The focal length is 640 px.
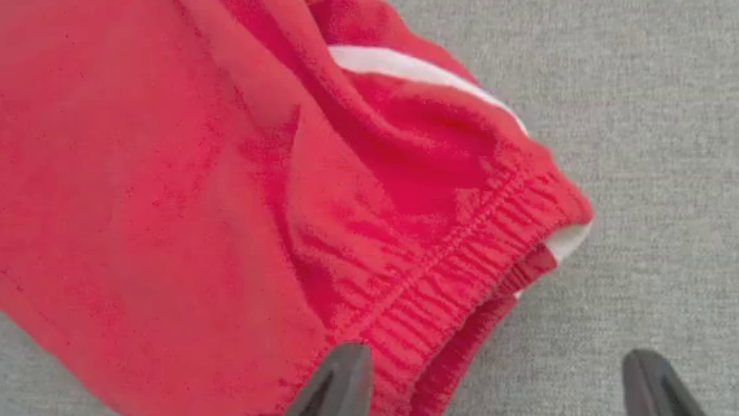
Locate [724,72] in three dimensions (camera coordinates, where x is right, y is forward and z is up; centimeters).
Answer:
(10.6, 18.6, 4.1)

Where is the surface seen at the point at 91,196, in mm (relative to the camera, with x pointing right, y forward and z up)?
(-75, 191, 2)

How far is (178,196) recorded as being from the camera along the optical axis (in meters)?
0.175

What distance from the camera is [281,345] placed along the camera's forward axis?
14.0 centimetres

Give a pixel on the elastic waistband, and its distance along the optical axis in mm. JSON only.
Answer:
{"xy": [447, 269], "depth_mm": 134}

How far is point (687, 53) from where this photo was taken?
19.4cm

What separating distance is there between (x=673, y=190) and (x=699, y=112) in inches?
1.10

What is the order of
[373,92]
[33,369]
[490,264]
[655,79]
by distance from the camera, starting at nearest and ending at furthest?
[490,264] < [373,92] < [655,79] < [33,369]

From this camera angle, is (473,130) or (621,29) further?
(621,29)

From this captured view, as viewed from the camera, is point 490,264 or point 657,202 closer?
point 490,264

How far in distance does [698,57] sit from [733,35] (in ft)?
0.045

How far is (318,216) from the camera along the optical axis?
0.145 metres

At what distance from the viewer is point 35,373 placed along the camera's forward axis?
21.3 cm

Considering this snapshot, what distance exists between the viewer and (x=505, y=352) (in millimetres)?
164

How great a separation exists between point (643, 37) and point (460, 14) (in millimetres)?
63

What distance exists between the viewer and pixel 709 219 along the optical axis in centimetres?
16.3

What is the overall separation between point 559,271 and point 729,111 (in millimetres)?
70

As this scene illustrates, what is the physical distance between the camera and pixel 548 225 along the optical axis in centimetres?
13.5
